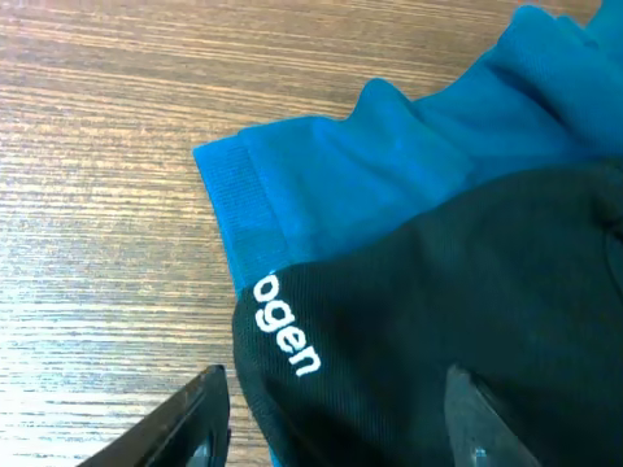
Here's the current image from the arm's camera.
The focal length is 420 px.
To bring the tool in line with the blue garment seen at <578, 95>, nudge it right.
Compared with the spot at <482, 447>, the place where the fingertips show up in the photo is higher.
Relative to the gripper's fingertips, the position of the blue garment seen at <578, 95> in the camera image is higher.
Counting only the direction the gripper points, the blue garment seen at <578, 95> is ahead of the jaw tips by 3.7 inches.
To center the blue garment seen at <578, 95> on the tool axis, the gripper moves 3.4 inches right and 2.1 inches up.
